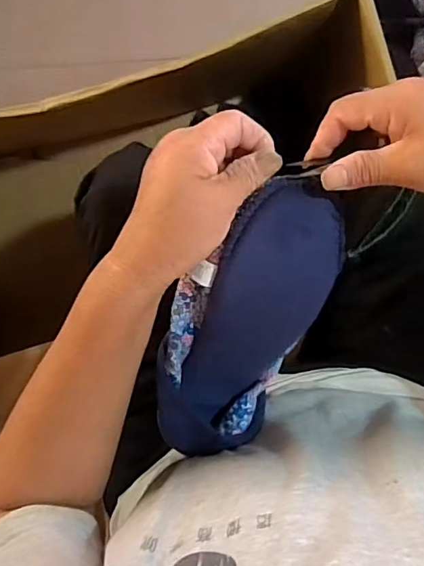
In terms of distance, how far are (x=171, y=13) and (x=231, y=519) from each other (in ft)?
3.262

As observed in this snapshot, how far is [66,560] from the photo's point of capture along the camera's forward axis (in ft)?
1.020

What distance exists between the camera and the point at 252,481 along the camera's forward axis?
0.333 m

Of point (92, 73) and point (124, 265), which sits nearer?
point (124, 265)

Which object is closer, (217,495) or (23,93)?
(217,495)

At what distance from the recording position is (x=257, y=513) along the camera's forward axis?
0.300m

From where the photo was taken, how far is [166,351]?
0.405 meters

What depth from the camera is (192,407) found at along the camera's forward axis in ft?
1.356

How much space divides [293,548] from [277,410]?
18.1 cm

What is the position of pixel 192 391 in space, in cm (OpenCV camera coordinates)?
(-1.5, 8.9, 41.3)

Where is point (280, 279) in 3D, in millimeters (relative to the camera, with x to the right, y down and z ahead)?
(51, -2, 368)

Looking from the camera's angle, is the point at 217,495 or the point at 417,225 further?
the point at 417,225

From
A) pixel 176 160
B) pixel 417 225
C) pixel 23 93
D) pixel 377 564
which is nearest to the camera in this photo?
pixel 377 564

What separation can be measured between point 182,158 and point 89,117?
0.707 meters

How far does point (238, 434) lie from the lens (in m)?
0.435

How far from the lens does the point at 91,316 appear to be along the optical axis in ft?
1.089

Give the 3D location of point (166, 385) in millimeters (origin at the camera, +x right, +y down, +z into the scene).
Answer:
(-35, 83, 408)

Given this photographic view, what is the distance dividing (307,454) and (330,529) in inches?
3.48

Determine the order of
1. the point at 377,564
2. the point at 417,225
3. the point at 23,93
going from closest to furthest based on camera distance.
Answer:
the point at 377,564 → the point at 417,225 → the point at 23,93

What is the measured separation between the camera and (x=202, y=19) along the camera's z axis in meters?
1.034

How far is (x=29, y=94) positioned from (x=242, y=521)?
928mm

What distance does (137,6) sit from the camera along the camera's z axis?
3.367 ft

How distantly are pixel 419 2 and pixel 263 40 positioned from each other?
8.12 inches
